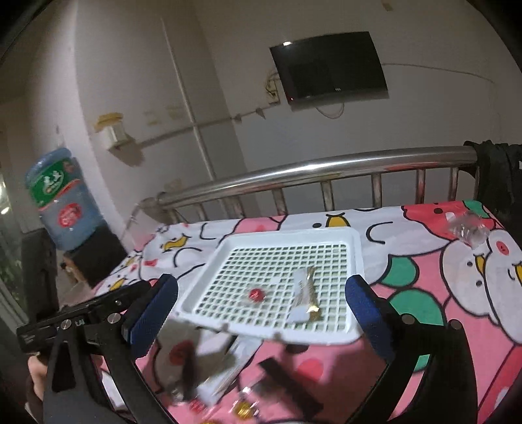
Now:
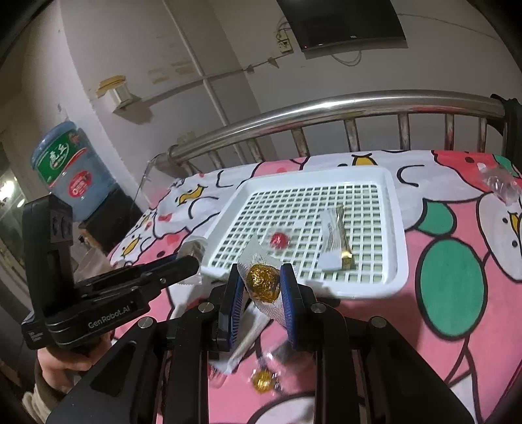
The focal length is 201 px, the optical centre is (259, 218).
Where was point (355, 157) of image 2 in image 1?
[329, 217]
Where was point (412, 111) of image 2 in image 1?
[384, 171]
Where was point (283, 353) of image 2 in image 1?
[260, 388]
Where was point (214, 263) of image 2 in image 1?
[197, 311]
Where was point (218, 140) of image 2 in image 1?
[204, 194]
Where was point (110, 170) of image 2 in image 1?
[99, 206]
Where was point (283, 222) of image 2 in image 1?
[261, 278]
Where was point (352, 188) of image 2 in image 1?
[324, 248]
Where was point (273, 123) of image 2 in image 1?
[256, 183]
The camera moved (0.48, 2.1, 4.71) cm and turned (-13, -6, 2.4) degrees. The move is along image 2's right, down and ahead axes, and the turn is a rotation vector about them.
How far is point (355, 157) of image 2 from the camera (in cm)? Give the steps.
In image 1: (329, 217)
Lens distortion: too large to triangulate
Depth by eye ≈ 42.1 cm
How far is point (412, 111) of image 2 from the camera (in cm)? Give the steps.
In image 1: (384, 171)
Lens distortion: too large to triangulate
Depth by eye ≈ 31.0 cm
